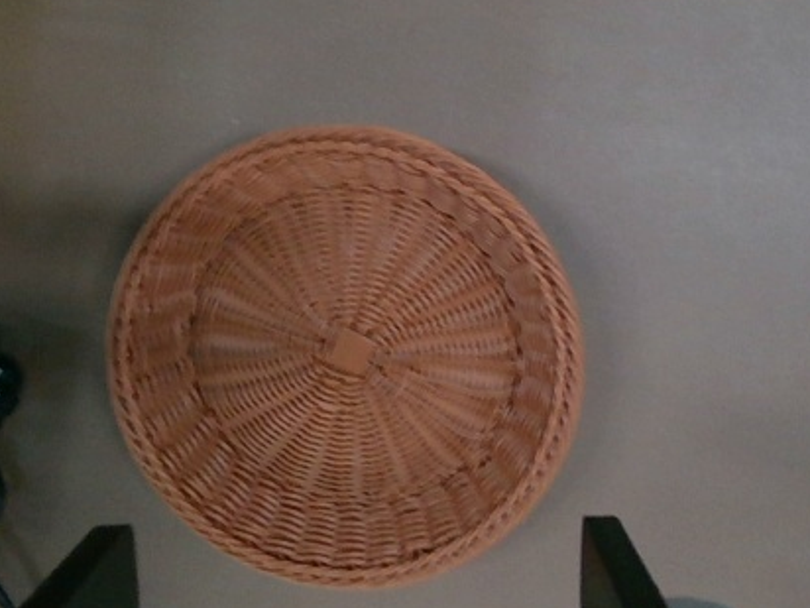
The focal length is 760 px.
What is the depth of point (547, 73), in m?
0.492
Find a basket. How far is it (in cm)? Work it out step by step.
Location: (348, 335)
Opposite edges: (109, 358), (580, 358)
Span in pixels = 580 - 109 = 471 px
Real span ≈ 28.9 cm
Depth = focal length × real span / span in pixels = 760 × 28.9 / 471 = 46.6 cm
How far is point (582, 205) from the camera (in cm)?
50.4
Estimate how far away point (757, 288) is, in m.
0.510
